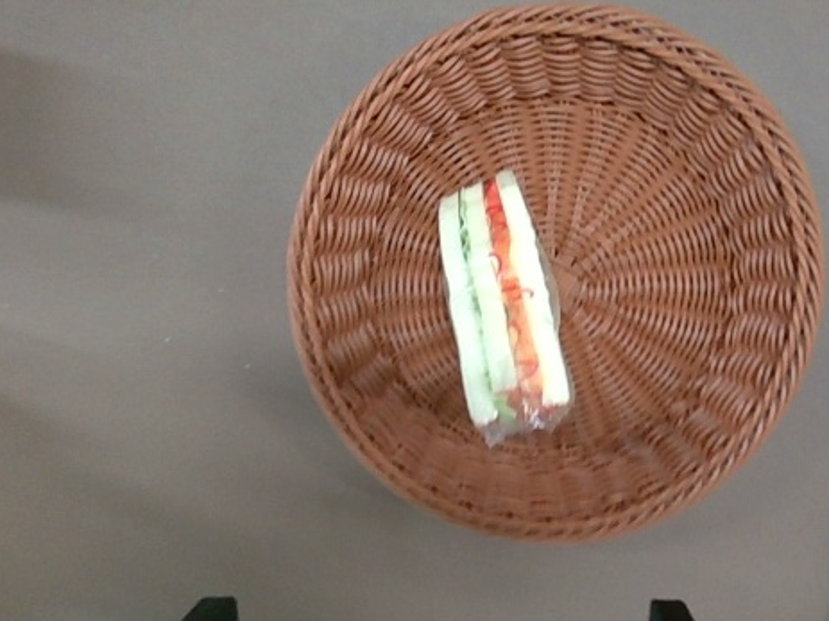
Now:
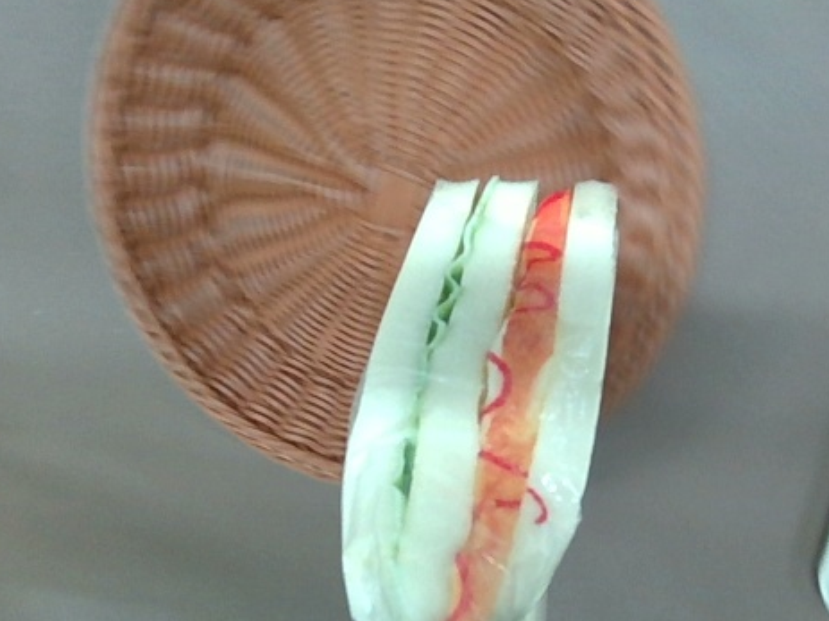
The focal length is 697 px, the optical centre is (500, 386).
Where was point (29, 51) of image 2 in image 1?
[221, 105]
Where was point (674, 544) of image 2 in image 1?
[727, 609]
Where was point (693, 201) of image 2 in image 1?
[813, 321]
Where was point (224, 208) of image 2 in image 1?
[384, 269]
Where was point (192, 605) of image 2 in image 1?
out of view
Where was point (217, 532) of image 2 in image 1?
[297, 569]
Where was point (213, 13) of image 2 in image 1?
[424, 107]
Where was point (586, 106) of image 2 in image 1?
[719, 232]
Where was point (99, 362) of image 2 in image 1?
[214, 393]
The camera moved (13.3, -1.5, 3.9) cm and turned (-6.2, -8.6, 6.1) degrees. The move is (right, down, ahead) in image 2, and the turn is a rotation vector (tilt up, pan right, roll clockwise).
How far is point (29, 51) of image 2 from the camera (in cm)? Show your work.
Match in image 1: (221, 105)
Lens distortion: small
With the camera's turn undone = (221, 105) rotated by (6.2, 8.6, -6.1) degrees = (295, 57)
Shift in x = 295 - 29 = 266 px
Pixels from centre = 295 - 500 = -205 px
Depth = (focal length · move right - pixels from centre · move ahead) / shift = (697 · 13.3 - (-205) · 3.9) / 266 = (9270.1 - (-799.5)) / 266 = 10069.6 / 266 = 37.9 cm
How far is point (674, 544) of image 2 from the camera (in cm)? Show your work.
Match in image 1: (727, 609)
Lens distortion: small
With the camera's turn undone = (727, 609) rotated by (6.2, 8.6, -6.1) degrees = (861, 508)
Shift in x = 861 - 674 = 187 px
Pixels from centre = 861 - 500 = 361 px
Depth = (focal length · move right - pixels from centre · move ahead) / shift = (697 · 13.3 - 361 · 3.9) / 187 = (9270.1 - 1407.9) / 187 = 7862.2 / 187 = 42.0 cm
